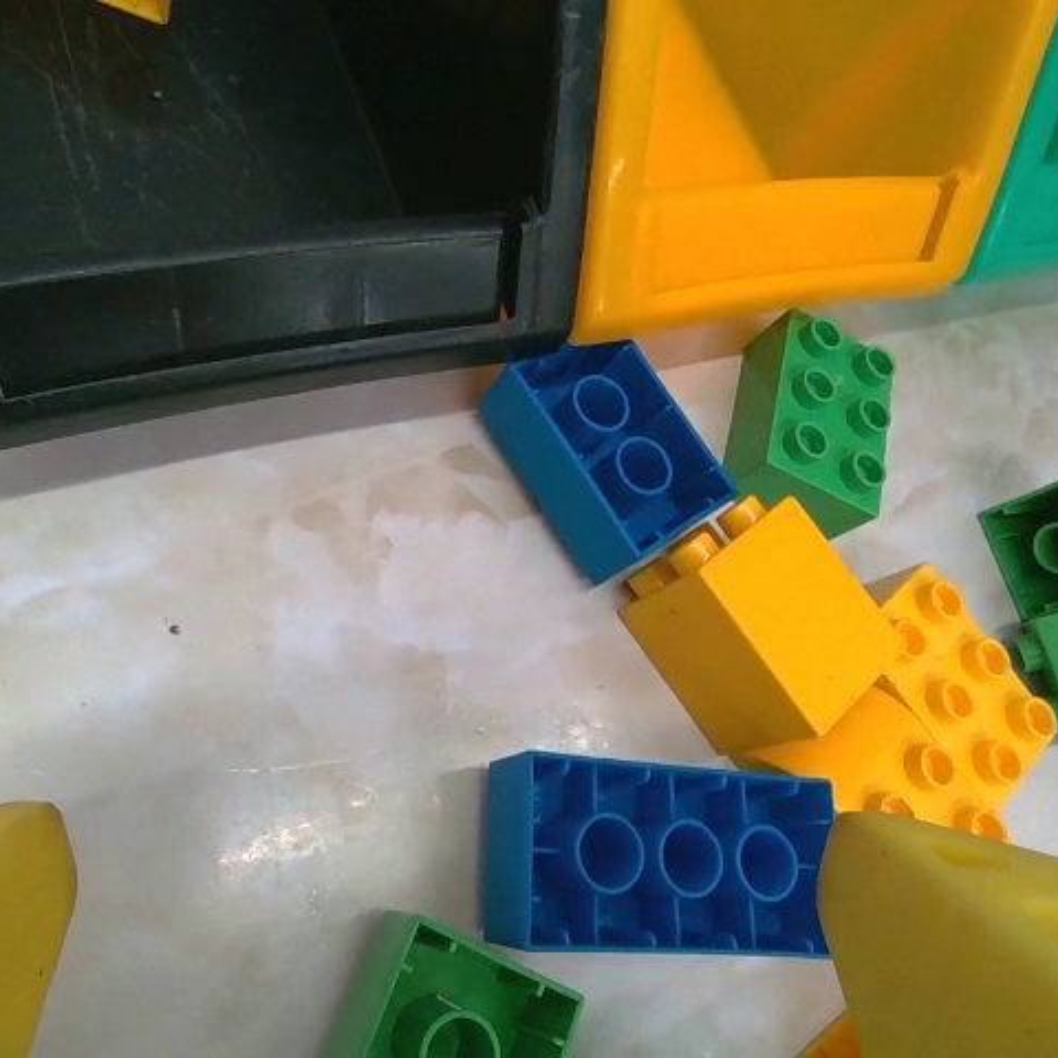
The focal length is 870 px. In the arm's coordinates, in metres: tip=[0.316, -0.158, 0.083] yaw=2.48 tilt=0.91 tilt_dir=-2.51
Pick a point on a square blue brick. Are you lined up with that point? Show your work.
Square blue brick: at (611, 450)
Going straight down, the gripper lands at: (314, 874)
Gap right in the picture ≈ 0.052 m
Gap up in the picture ≈ 0.084 m
Picture right, in the arm's axes = (cos(yaw), sin(yaw)) = (cos(2.48), sin(2.48)) = (-0.789, 0.614)
Picture up, in the arm's axes = (-sin(yaw), cos(yaw)) = (-0.614, -0.789)
Move = gap right × picture right + gap up × picture up = 0.052 × (-0.789, 0.614) + 0.084 × (-0.614, -0.789) = (-0.093, -0.034) m
Target = tip + move = (0.316, -0.158) + (-0.093, -0.034) = (0.223, -0.192) m
Length of the move = √((-0.093)² + (-0.034)²) = 0.099 m
Lined up (within 0.02 m)? 0.099 ≥ 0.02, so no
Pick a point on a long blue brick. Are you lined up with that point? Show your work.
Long blue brick: at (664, 854)
Going straight down, the gripper lands at: (314, 874)
Gap right in the picture ≈ 0.061 m
Gap up in the picture ≈ 0.005 m
Picture right, in the arm's axes = (cos(yaw), sin(yaw)) = (cos(2.48), sin(2.48)) = (-0.789, 0.614)
Picture up, in the arm's axes = (-sin(yaw), cos(yaw)) = (-0.614, -0.789)
Move = gap right × picture right + gap up × picture up = 0.061 × (-0.789, 0.614) + 0.005 × (-0.614, -0.789) = (-0.051, 0.034) m
Target = tip + move = (0.316, -0.158) + (-0.051, 0.034) = (0.265, -0.124) m
Length of the move = √((-0.051)² + 0.034²) = 0.061 m
Lined up (within 0.02 m)? 0.061 ≥ 0.02, so no
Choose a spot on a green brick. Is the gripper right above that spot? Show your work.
Green brick: at (816, 419)
Going straight down, the gripper lands at: (314, 874)
Gap right in the picture ≈ 0.108 m
Gap up in the picture ≈ 0.102 m
Picture right, in the arm's axes = (cos(yaw), sin(yaw)) = (cos(2.48), sin(2.48)) = (-0.789, 0.614)
Picture up, in the arm's axes = (-sin(yaw), cos(yaw)) = (-0.614, -0.789)
Move = gap right × picture right + gap up × picture up = 0.108 × (-0.789, 0.614) + 0.102 × (-0.614, -0.789) = (-0.148, -0.014) m
Target = tip + move = (0.316, -0.158) + (-0.148, -0.014) = (0.168, -0.172) m
Length of the move = √((-0.148)² + (-0.014)²) = 0.149 m
Lined up (within 0.02 m)? 0.149 ≥ 0.02, so no
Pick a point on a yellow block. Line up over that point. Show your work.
Yellow block: at (757, 627)
Going straight down, the gripper lands at: (314, 874)
Gap right in the picture ≈ 0.075 m
Gap up in the picture ≈ 0.045 m
Picture right, in the arm's axes = (cos(yaw), sin(yaw)) = (cos(2.48), sin(2.48)) = (-0.789, 0.614)
Picture up, in the arm's axes = (-sin(yaw), cos(yaw)) = (-0.614, -0.789)
Move = gap right × picture right + gap up × picture up = 0.075 × (-0.789, 0.614) + 0.045 × (-0.614, -0.789) = (-0.087, 0.011) m
Target = tip + move = (0.316, -0.158) + (-0.087, 0.011) = (0.229, -0.147) m
Length of the move = √((-0.087)² + 0.011²) = 0.088 m
Lined up already (within 0.02 m)? 0.088 ≥ 0.02, so no
